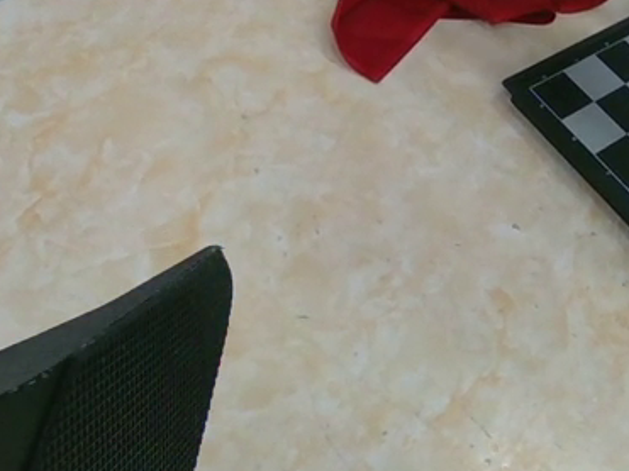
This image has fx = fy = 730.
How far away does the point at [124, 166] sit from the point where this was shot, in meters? 0.509
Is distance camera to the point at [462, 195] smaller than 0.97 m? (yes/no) yes
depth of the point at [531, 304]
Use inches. 18.2
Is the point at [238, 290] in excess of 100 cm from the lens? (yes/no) no
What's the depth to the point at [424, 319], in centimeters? 45.7
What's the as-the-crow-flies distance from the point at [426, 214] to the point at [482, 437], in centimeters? 15.1
